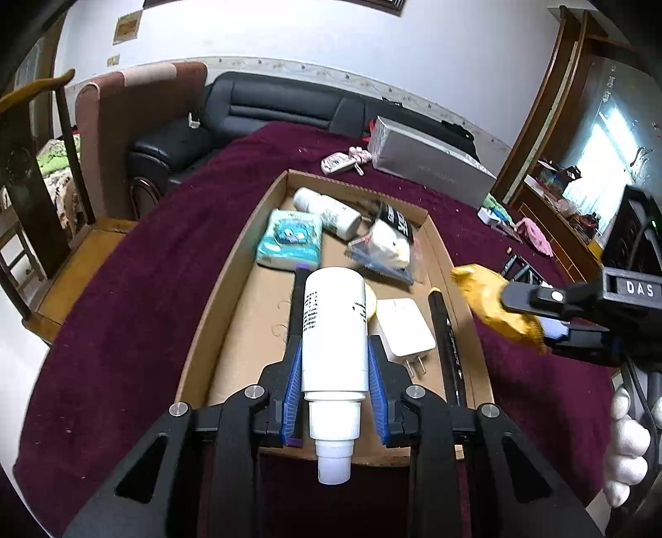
**Judging by depth only, is the point at (508, 270) nearer to the viewer than the point at (211, 428)?
Options: Yes | No**
No

**Which object, the point at (436, 315) or the point at (524, 151), has more distance to the camera?
Options: the point at (524, 151) | the point at (436, 315)**
the point at (524, 151)

**Where along the depth axis is the point at (414, 130), counting from the camera?
Options: 40.5 inches | 132.5 inches | 73.3 inches | 22.4 inches**
22.4 inches

**Quick one: the point at (243, 186) or the point at (397, 268), which is farther out from the camera?
Options: the point at (243, 186) | the point at (397, 268)**
the point at (243, 186)

